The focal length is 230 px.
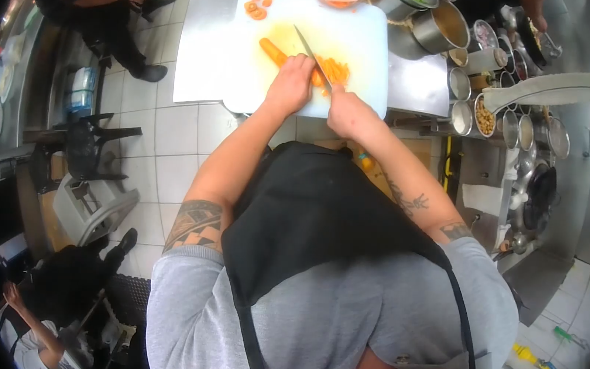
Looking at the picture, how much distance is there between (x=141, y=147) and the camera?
118.1cm

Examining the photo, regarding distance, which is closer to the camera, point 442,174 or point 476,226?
point 476,226

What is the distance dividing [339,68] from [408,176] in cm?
30.5

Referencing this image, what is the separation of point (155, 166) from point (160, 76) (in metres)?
0.568

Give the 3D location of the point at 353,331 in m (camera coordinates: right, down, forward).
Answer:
(0.044, 0.116, 0.147)

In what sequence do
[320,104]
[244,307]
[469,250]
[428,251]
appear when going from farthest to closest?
1. [320,104]
2. [469,250]
3. [428,251]
4. [244,307]

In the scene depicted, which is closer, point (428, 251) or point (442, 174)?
point (428, 251)

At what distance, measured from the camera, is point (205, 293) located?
7.46 inches

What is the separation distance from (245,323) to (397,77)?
650mm

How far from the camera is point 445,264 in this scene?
195 millimetres

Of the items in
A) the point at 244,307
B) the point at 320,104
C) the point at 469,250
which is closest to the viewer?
the point at 244,307

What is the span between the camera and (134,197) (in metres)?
1.142

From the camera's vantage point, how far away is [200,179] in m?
0.302

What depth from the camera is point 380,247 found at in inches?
8.69

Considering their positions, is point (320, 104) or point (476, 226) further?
point (476, 226)

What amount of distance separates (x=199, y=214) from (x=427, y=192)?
0.345 m

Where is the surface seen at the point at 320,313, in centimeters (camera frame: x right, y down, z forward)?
(1.9, 10.5, 16.4)

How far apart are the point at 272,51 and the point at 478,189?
50.89 inches

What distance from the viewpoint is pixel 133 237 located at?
120.2 centimetres

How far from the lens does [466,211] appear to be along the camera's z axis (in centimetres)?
108.4

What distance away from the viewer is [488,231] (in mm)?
948

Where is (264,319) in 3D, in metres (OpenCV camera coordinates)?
(-0.026, 0.107, 0.156)

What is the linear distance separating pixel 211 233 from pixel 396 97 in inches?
22.37
